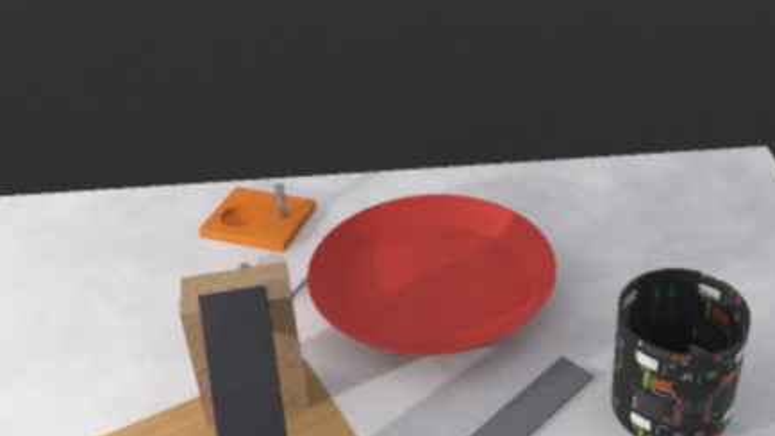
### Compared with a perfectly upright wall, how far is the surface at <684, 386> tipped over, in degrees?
Around 1°

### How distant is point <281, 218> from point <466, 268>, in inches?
Around 8 inches

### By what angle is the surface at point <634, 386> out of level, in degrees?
Around 89°

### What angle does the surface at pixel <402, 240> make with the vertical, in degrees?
Around 89°

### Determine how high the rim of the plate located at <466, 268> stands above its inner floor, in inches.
Around 1 inch

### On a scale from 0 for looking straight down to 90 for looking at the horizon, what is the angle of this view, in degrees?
Around 54°

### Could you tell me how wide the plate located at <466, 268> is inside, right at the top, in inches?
Around 9 inches

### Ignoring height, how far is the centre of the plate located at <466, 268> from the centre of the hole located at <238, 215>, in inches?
Around 9 inches

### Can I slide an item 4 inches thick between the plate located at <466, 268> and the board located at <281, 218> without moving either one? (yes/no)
No

